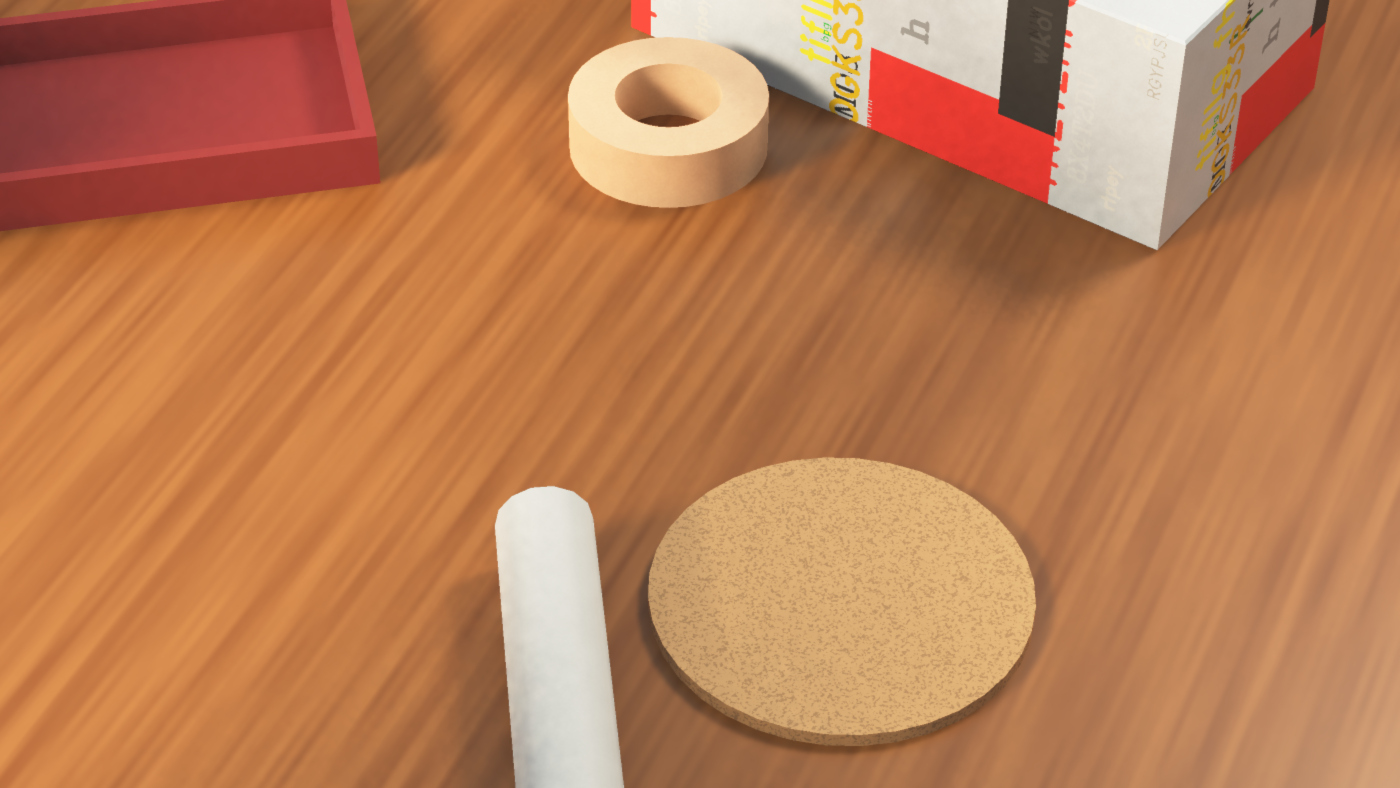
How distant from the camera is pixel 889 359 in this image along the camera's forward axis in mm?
827

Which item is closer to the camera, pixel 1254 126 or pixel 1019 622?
pixel 1019 622

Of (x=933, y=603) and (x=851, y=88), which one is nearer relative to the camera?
(x=933, y=603)

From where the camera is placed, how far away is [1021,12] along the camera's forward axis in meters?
0.84

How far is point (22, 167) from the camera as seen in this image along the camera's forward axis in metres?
0.89

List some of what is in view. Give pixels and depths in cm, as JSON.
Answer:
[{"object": "coaster", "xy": [841, 601], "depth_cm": 75.2}]

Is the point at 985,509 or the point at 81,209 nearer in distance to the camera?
the point at 985,509

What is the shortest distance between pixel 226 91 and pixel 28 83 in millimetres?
61

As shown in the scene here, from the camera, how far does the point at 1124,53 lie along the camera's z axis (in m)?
0.83

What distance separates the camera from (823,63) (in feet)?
2.96

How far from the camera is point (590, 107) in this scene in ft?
2.89

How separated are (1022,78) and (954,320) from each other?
7.5 cm

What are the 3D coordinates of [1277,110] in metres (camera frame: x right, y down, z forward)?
(0.174, -0.086, 0.901)

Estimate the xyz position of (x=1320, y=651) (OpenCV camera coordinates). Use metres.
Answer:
(0.155, 0.064, 0.745)

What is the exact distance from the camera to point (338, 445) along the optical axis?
0.80 metres

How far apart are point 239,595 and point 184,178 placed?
16.2cm

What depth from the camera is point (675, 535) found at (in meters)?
0.77

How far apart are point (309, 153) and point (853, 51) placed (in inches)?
6.46
